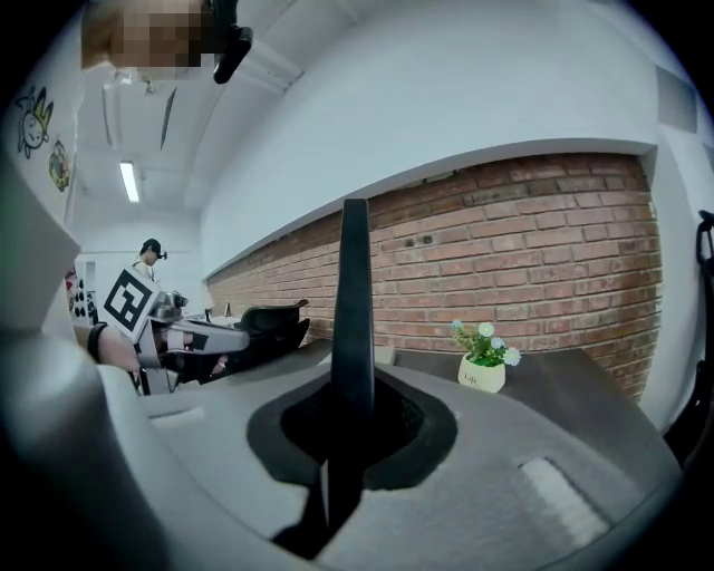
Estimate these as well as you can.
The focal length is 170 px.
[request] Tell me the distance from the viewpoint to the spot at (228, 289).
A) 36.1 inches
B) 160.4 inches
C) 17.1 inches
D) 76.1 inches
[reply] D) 76.1 inches
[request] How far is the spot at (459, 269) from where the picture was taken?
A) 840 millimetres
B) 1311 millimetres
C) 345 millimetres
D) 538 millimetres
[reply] D) 538 millimetres
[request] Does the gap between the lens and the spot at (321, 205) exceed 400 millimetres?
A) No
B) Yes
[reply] B) Yes
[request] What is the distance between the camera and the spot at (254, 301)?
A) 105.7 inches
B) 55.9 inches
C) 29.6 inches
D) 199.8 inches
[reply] B) 55.9 inches
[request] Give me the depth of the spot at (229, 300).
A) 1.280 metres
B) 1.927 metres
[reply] B) 1.927 metres
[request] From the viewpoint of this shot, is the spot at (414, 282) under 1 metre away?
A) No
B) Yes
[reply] B) Yes
